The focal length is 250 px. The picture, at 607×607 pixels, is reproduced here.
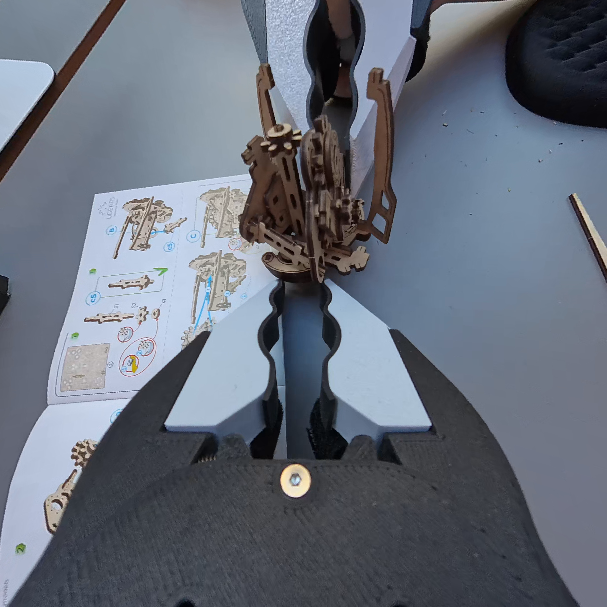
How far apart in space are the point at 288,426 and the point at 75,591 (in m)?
0.104

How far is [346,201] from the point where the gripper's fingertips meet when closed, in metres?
0.061

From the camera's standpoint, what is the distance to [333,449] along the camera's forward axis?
130 mm

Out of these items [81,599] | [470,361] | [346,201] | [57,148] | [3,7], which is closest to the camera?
[81,599]

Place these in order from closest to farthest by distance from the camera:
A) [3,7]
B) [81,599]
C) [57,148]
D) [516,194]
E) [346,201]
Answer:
[81,599], [346,201], [516,194], [57,148], [3,7]

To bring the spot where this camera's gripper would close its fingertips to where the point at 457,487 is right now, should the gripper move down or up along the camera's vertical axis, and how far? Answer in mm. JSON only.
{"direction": "down", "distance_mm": 52}

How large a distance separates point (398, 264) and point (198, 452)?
0.143 meters

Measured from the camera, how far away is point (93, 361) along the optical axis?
0.154 metres

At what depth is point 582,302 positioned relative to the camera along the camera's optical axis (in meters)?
0.143

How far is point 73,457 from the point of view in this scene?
13.3cm

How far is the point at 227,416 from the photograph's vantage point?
66 millimetres

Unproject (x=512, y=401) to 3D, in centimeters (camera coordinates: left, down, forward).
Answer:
(-10.7, 5.1, 13.1)

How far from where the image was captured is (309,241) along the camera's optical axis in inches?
4.08

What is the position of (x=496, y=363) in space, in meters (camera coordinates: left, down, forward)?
(-0.104, 0.032, 0.137)

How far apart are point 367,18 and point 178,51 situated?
0.239 metres

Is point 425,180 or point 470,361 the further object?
point 425,180

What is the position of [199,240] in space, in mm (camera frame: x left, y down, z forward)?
(73, -44, 177)

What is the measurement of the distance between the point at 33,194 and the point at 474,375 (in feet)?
1.112

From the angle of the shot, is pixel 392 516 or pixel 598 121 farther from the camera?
pixel 598 121

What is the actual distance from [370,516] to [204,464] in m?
0.034

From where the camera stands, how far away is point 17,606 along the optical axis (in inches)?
1.56

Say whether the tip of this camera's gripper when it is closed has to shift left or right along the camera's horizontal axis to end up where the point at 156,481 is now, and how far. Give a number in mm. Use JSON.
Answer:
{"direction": "left", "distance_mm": 30}

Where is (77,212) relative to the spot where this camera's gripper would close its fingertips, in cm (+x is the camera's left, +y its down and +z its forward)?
(17.2, -5.5, 4.2)

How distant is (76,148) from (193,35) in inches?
6.32

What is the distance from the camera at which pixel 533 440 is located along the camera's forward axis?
0.125 meters

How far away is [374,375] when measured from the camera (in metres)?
0.077

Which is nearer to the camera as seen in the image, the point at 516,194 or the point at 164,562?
the point at 164,562
